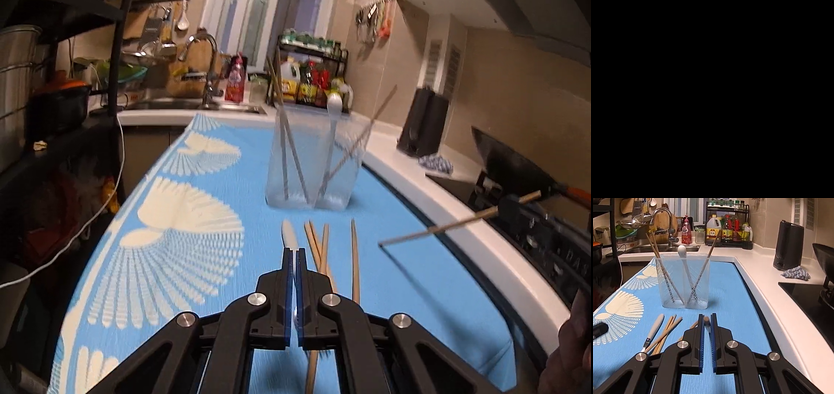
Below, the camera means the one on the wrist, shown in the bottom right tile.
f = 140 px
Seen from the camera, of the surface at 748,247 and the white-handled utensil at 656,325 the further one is the surface at 748,247.
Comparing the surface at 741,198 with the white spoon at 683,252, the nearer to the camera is the white spoon at 683,252.
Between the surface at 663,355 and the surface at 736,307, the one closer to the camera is the surface at 663,355.
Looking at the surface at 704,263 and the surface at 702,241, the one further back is the surface at 702,241.
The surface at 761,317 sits 14 in from the camera.
